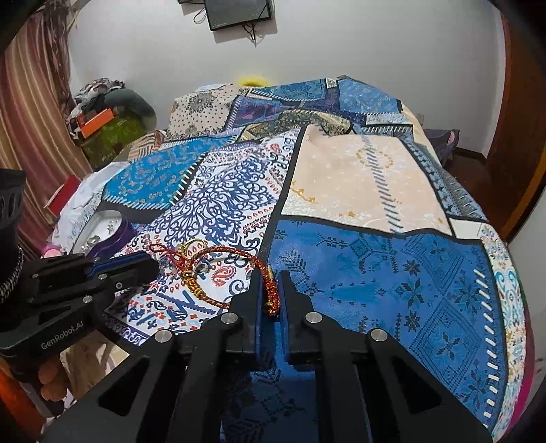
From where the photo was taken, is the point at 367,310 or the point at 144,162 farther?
the point at 144,162

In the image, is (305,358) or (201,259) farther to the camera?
(201,259)

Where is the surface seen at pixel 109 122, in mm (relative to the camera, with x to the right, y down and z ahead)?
(-1170, -770, 1108)

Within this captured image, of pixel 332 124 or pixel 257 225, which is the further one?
pixel 332 124

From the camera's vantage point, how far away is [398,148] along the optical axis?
26.1 cm

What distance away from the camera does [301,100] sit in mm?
613

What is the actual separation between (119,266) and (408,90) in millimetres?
1725

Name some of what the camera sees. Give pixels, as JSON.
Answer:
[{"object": "red-and-gold braided bracelet", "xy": [270, 290]}]

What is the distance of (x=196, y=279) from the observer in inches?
5.49

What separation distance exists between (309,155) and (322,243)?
0.449 feet

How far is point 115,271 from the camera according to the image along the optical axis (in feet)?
0.394

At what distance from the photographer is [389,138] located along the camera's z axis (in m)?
0.288

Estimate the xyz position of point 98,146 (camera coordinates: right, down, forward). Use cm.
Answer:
(-131.1, -62.1, 117.7)

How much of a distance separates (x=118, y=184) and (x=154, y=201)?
0.376 feet

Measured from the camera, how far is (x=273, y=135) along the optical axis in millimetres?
393

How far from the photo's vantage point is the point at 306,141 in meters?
0.253

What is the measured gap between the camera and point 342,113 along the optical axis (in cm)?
49.1

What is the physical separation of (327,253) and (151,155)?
412 millimetres
